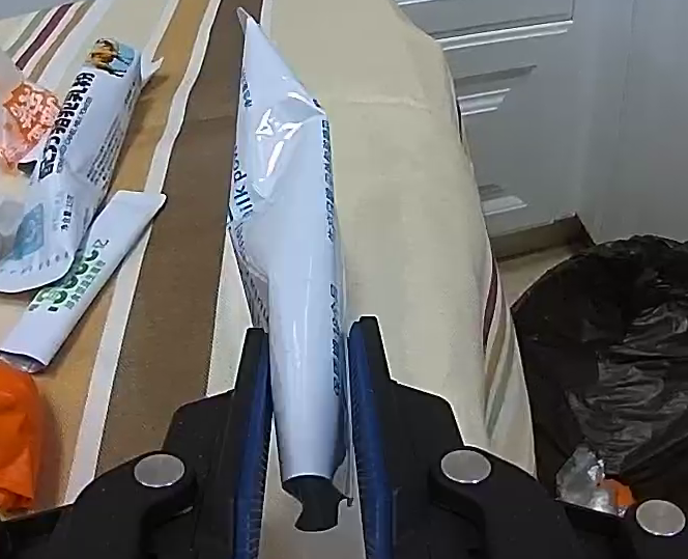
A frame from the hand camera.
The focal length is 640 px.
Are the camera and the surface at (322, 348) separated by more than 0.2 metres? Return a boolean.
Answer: false
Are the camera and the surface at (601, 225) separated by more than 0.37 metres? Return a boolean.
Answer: true
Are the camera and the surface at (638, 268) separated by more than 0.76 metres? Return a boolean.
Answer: false
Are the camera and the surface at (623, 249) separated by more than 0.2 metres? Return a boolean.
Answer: true
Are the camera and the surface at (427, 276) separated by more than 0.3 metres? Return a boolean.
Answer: false
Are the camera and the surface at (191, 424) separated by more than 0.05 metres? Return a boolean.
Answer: true
